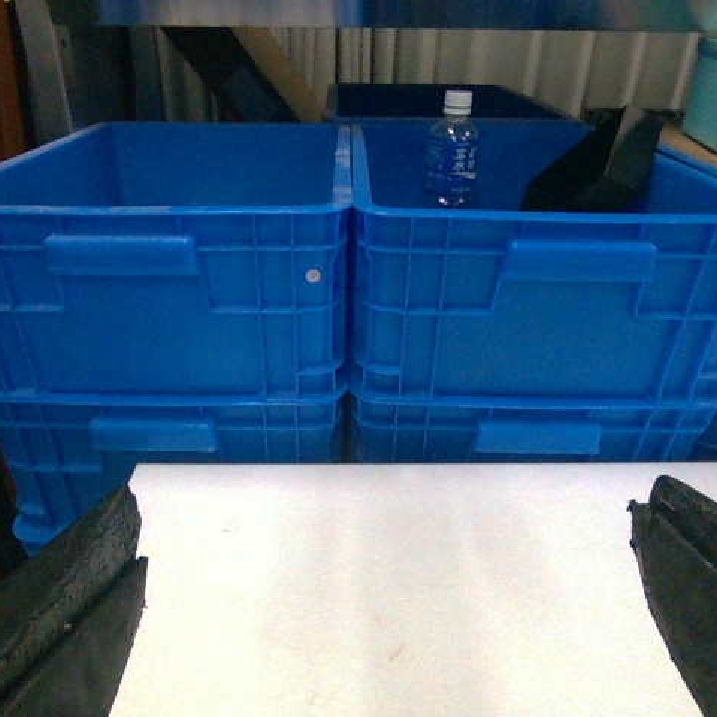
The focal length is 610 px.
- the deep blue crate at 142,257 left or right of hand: left
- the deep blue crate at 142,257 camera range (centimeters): 41.0
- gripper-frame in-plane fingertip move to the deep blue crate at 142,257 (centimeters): 14.0 to the left / 7.3 down
